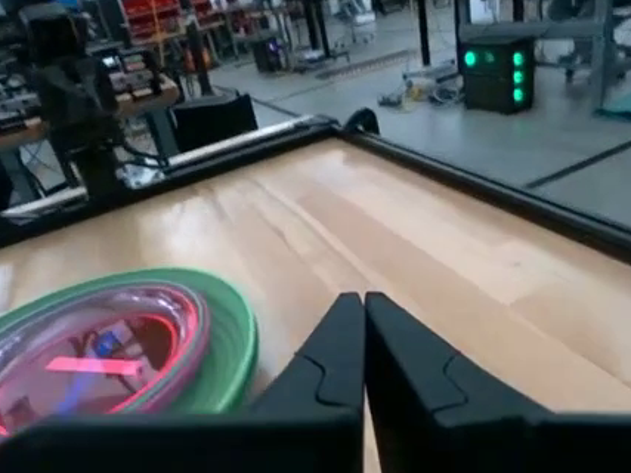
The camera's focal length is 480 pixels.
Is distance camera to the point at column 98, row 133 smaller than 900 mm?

Yes.

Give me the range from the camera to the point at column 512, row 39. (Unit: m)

3.188

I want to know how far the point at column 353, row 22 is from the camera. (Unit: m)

5.751

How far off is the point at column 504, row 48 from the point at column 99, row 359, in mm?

3457

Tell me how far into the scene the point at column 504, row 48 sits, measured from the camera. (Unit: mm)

3190

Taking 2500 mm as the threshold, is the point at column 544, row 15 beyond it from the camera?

Yes.

